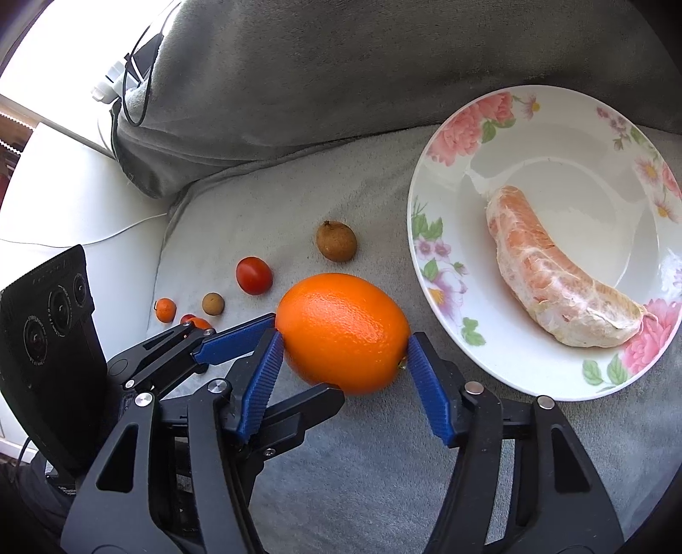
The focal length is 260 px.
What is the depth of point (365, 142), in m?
0.21
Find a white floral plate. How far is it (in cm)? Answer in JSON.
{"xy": [538, 139], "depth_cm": 11.7}
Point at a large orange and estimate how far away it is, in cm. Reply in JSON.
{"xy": [344, 331], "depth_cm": 11.1}
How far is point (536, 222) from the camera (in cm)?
10.8
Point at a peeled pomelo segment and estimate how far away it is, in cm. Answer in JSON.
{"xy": [545, 293], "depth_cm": 8.5}
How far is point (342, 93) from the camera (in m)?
0.17
